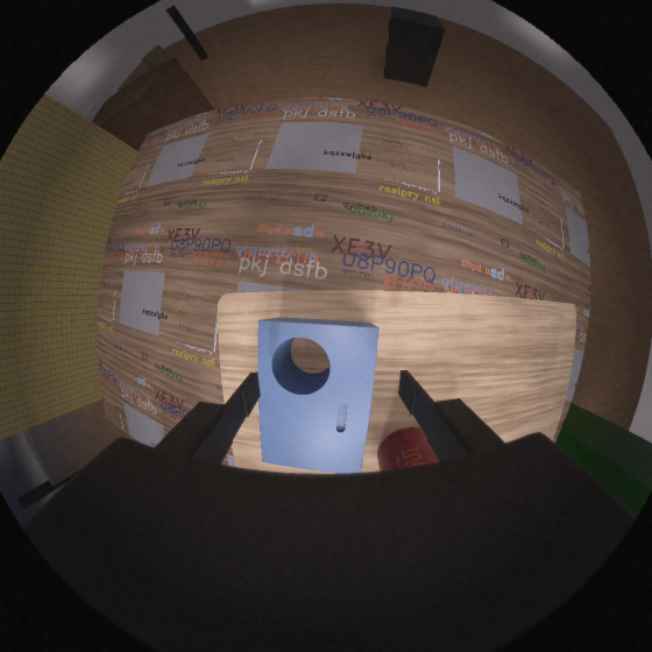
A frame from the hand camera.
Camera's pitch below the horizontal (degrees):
83
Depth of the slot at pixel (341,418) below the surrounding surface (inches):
0.2
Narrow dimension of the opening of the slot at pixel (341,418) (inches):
0.3
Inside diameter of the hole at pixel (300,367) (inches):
1.7
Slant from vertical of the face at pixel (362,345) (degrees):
90
